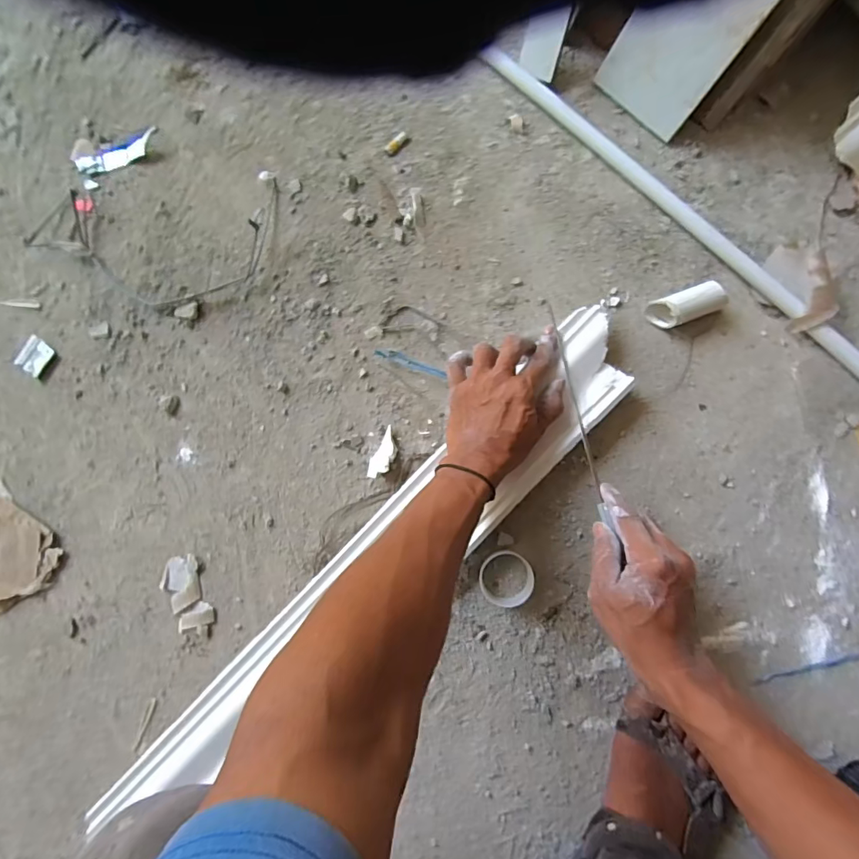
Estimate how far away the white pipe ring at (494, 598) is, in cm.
49.7
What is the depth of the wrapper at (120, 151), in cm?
56.4
